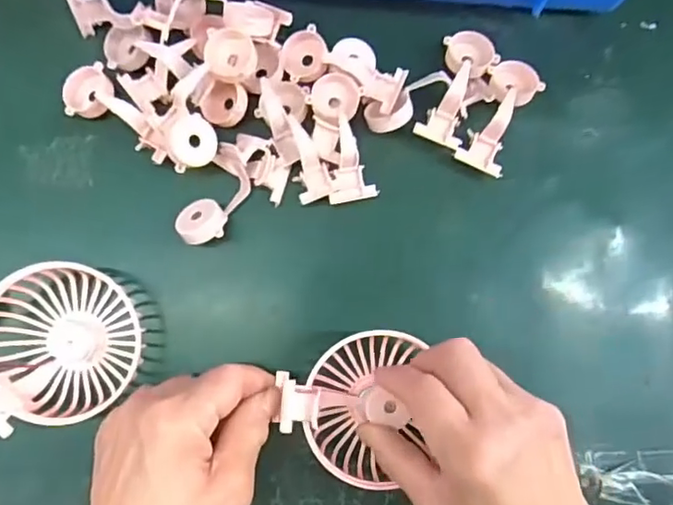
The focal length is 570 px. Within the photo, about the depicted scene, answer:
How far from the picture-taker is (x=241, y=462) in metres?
0.28

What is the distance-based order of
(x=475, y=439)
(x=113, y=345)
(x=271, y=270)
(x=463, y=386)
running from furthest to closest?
1. (x=271, y=270)
2. (x=113, y=345)
3. (x=463, y=386)
4. (x=475, y=439)

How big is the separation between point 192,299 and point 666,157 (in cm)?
32.3

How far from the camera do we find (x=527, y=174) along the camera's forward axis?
0.37 m

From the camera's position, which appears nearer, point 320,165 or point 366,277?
point 320,165

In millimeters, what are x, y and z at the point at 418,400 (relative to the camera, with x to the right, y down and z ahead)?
(40, 73, 277)

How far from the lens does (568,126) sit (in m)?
0.38

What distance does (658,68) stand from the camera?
37.8cm

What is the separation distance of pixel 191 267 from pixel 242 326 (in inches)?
2.11

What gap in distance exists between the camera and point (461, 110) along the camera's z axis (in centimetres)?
35.4

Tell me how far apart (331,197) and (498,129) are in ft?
0.35

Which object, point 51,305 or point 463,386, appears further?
point 51,305

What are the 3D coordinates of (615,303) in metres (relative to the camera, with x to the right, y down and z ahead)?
(0.179, 0.033, 0.365)

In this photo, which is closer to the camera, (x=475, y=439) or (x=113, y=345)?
(x=475, y=439)

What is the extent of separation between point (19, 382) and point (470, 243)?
29.3cm

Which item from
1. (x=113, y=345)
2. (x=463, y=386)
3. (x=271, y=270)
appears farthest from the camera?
(x=271, y=270)

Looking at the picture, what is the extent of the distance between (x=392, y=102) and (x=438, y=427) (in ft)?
0.65

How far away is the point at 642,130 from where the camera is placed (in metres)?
0.37

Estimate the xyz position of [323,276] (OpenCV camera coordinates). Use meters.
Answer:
(-0.009, 0.017, 0.400)

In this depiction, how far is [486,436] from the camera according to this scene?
251mm

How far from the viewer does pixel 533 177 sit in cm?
37.0

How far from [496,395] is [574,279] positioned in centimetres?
13.9

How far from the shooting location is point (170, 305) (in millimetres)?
384
